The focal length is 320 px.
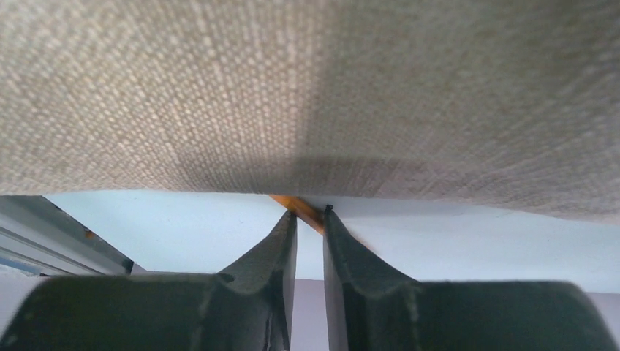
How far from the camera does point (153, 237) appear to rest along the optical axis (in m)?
0.188

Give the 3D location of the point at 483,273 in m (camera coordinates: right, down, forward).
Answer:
(0.160, 0.092, 0.292)

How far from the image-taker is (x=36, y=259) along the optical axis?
0.243 meters

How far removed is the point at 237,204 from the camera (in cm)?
13.9

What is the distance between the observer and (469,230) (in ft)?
0.567

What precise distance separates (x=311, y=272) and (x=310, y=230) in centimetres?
12.5

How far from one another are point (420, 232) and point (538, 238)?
2.88 inches

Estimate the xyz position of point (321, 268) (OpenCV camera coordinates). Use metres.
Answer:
(0.007, 0.080, 0.270)

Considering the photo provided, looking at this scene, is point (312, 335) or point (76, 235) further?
point (312, 335)

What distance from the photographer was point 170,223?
0.540 ft

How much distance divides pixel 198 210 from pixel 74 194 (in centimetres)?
5.0

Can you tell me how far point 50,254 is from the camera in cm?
23.3

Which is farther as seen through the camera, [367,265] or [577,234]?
[577,234]

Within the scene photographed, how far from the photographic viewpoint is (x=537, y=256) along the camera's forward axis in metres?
0.229

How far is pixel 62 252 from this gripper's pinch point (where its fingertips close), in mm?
203

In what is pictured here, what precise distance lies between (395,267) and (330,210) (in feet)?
0.533

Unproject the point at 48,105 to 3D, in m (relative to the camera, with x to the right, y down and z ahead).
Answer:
(-0.040, -0.011, 0.047)

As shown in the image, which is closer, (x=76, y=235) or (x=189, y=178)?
(x=189, y=178)

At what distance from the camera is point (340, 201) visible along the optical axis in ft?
0.444

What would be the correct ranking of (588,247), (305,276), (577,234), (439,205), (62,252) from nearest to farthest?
(439,205), (577,234), (588,247), (62,252), (305,276)

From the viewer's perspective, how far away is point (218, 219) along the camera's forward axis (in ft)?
0.516

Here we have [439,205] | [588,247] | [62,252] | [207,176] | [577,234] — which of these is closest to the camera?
[207,176]

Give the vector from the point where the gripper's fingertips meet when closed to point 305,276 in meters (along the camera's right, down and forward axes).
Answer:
(-0.005, 0.080, 0.156)

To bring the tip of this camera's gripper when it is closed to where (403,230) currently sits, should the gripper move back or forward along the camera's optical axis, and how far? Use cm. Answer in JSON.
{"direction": "forward", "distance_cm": 2.3}

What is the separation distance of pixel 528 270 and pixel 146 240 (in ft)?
1.010

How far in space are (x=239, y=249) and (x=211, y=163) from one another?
0.541 ft

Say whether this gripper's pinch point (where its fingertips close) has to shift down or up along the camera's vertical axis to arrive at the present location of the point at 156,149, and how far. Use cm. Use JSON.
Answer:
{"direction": "up", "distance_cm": 2.2}
